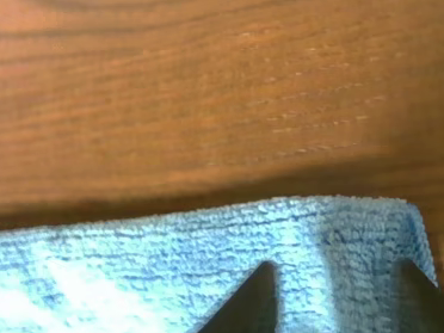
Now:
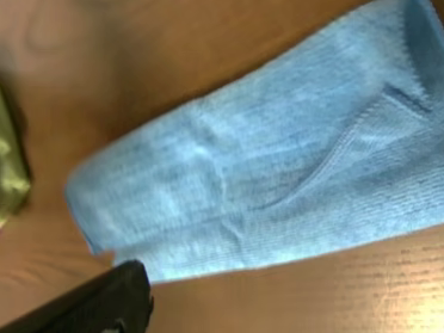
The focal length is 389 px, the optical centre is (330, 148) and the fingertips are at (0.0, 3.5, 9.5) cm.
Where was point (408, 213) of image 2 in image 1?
out of view
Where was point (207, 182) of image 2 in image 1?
out of view
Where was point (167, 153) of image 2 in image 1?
out of view
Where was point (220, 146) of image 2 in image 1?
[65, 314]
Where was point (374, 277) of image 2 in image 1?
out of view
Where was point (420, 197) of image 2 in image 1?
out of view
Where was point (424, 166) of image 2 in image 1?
out of view
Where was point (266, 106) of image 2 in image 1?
[153, 285]
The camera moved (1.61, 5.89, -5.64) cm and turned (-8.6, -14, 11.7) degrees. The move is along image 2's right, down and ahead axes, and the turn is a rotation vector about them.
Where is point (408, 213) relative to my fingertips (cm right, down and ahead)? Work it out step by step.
In image 1: out of view, so can't triangulate
Depth: about 17.3 cm
Right of the camera = (x - centre x) * depth / focal length = (408 - 330) * 17.3 / 389 = 3.5 cm
Down from the camera = (y - centre y) * depth / focal length = (213 - 148) * 17.3 / 389 = 2.9 cm
Offset = (right, down, depth) - fingertips = (3.5, 2.9, 17.3) - (0.0, 3.5, 9.5) = (3.5, -0.6, 7.8) cm
Would the fingertips close on that exact spot? no
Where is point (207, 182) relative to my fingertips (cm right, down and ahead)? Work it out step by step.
In image 1: out of view, so can't triangulate
Depth: about 25.6 cm
Right of the camera = (x - centre x) * depth / focal length = (207 - 330) * 25.6 / 389 = -8.1 cm
Down from the camera = (y - centre y) * depth / focal length = (182 - 148) * 25.6 / 389 = 2.2 cm
Offset = (right, down, depth) - fingertips = (-8.1, 2.2, 25.6) - (0.0, 3.5, 9.5) = (-8.1, -1.3, 16.1) cm
Would the fingertips close on that exact spot? no
